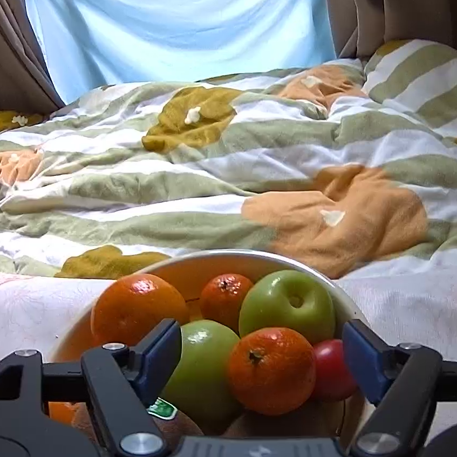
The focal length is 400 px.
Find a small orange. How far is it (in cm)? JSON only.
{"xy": [272, 363], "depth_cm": 15.9}
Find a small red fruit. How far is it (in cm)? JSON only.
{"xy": [334, 383], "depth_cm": 17.7}
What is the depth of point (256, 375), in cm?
15.8
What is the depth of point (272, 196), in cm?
66.2
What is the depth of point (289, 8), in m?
1.242
